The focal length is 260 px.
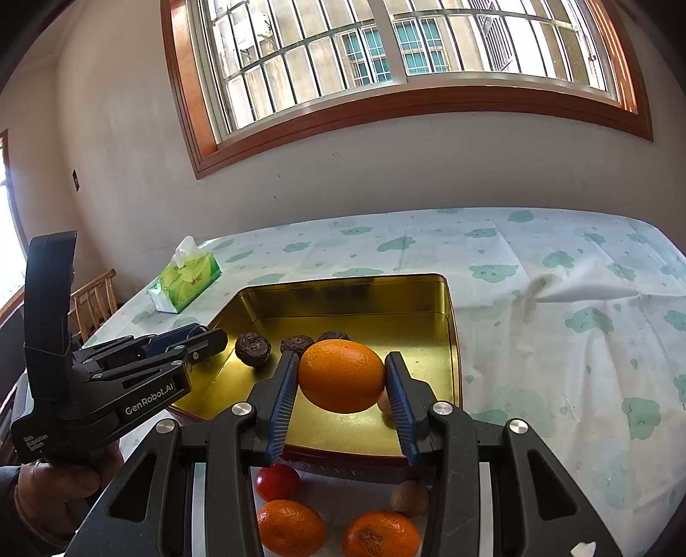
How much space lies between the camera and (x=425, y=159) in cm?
56.6

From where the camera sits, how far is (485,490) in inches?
4.52

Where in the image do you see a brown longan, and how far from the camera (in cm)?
[410,497], 11.1 cm

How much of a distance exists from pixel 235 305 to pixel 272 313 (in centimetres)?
4.9

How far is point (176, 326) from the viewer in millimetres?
373

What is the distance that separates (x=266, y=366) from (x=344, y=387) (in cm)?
17.8

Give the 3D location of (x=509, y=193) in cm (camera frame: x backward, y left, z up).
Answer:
(-52.4, -41.7, 24.4)

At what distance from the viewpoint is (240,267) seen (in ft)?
1.68

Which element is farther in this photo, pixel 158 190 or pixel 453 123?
pixel 158 190

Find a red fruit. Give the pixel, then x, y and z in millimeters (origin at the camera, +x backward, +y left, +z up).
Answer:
(278, 481), at (-131, 40, -120)

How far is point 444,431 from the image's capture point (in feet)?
0.22

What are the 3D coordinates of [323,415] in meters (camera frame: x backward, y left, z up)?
(-0.196, 0.015, -0.100)

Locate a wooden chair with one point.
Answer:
[94,309]

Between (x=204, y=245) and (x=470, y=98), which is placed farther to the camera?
(x=204, y=245)

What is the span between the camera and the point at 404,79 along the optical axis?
0.53m

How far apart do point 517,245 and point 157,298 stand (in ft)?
2.08

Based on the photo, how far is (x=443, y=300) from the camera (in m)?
0.24

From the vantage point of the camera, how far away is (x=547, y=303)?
0.745ft

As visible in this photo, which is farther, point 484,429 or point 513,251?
point 513,251

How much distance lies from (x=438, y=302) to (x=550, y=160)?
55.5cm
